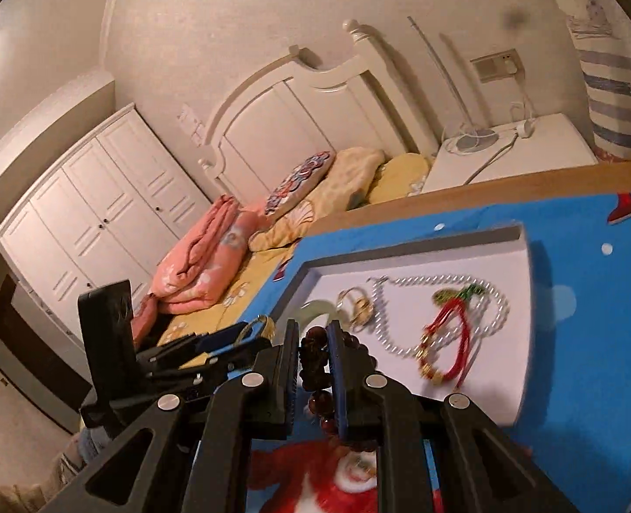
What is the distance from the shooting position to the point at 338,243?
0.430 metres

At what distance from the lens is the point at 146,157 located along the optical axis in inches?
75.02

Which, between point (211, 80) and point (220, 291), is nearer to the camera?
point (220, 291)

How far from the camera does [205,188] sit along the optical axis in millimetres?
2228

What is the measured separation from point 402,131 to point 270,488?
1.106 metres

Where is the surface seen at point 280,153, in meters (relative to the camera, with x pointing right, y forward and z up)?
(-0.186, 1.366, 0.554)

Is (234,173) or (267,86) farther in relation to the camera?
(234,173)

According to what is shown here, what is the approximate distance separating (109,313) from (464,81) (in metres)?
1.051

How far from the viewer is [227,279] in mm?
1120

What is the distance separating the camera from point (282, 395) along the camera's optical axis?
7.1 centimetres

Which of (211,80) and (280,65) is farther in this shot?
(211,80)

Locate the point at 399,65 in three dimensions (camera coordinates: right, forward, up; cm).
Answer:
(30.4, 75.4, 68.7)

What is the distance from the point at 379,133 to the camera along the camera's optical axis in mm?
981

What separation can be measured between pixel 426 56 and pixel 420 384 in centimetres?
97.4

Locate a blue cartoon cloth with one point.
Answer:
[591, 306]

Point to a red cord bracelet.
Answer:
[450, 341]

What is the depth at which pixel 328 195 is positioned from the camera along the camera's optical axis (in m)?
0.907

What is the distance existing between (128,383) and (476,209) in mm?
383

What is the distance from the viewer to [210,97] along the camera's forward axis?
52.72 inches
